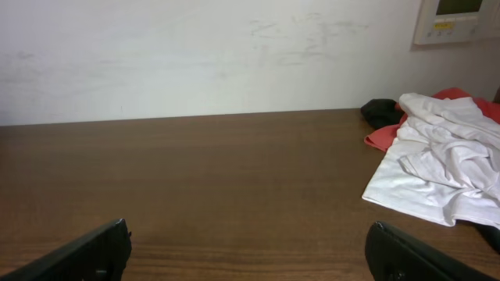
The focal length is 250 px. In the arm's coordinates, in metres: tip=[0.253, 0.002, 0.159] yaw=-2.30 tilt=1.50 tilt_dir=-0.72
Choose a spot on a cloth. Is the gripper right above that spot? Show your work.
Cloth: at (434, 180)
Spot straight below the gripper: below the picture
Offset right in the picture ≈ 0.251 m
Offset up in the picture ≈ 0.217 m
Picture right, in the arm's axes = (cos(yaw), sin(yaw)) = (cos(-2.30), sin(-2.30)) = (-0.666, -0.746)
Picture up, in the arm's axes = (-sin(yaw), cos(yaw)) = (0.746, -0.666)
Move = offset right × picture right + offset up × picture up = 0.251 × (-0.666, -0.746) + 0.217 × (0.746, -0.666) = (-0.005, -0.332) m
New position = tip + move = (0.253, 0.002) + (-0.005, -0.332) = (0.248, -0.330) m
Distance to move = √((-0.005)² + (-0.332)²) = 0.332 m
Lined up (within 0.02 m)? 0.332 ≥ 0.02, so no
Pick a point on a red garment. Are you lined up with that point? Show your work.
Red garment: at (379, 140)
Spot straight below the gripper: below the picture
Offset right in the picture ≈ 0.226 m
Offset up in the picture ≈ 0.336 m
Picture right, in the arm's axes = (cos(yaw), sin(yaw)) = (cos(-2.30), sin(-2.30)) = (-0.666, -0.746)
Picture up, in the arm's axes = (-sin(yaw), cos(yaw)) = (0.746, -0.666)
Move = offset right × picture right + offset up × picture up = 0.226 × (-0.666, -0.746) + 0.336 × (0.746, -0.666) = (0.100, -0.392) m
New position = tip + move = (0.253, 0.002) + (0.100, -0.392) = (0.353, -0.390) m
Distance to move = √(0.100² + (-0.392)²) = 0.405 m
Lined up (within 0.02 m)? 0.405 ≥ 0.02, so no
